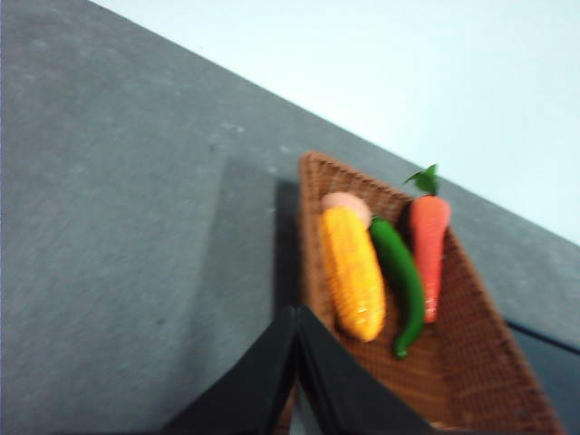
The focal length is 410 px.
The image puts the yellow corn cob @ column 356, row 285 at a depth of 31.7 cm.
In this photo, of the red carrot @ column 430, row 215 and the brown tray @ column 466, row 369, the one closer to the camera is the brown tray.
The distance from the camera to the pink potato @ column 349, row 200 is 42.4 cm.
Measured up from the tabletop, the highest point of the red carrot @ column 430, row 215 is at 8.9 cm.
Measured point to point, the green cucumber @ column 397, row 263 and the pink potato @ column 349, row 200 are 7.9 cm apart.
